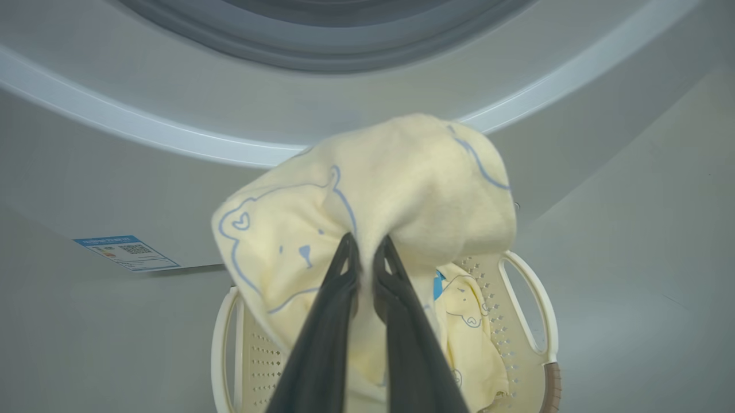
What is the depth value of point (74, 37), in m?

About 0.146 meters

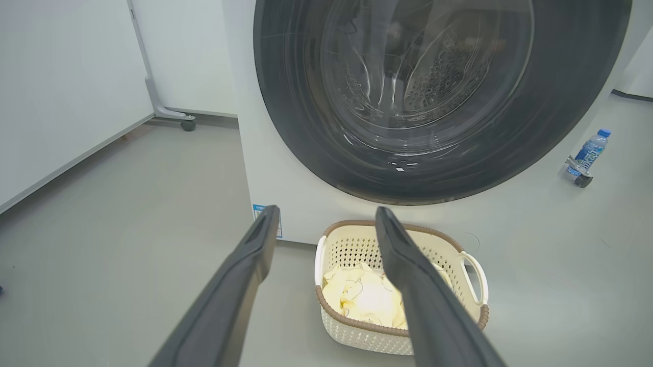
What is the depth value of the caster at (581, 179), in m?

About 0.961 meters

